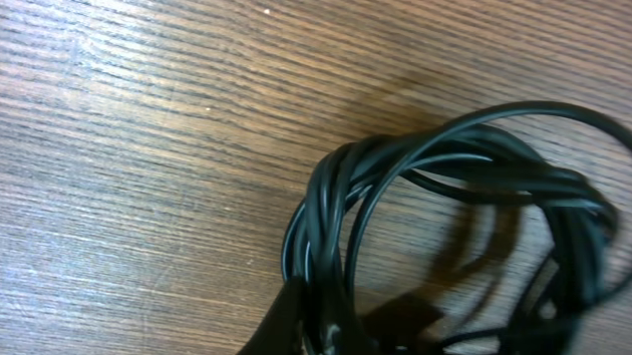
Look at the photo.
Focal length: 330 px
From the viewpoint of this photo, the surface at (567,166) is 11 cm away.
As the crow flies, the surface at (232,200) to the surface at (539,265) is 12 cm.
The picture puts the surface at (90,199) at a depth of 10 cm.
